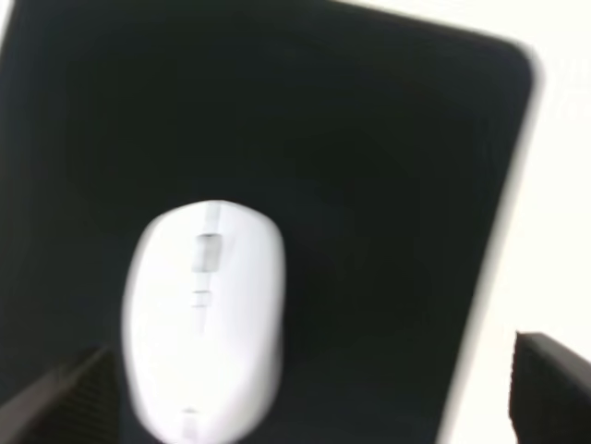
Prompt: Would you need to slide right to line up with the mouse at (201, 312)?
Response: no

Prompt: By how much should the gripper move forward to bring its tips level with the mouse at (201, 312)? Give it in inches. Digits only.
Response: 3.7

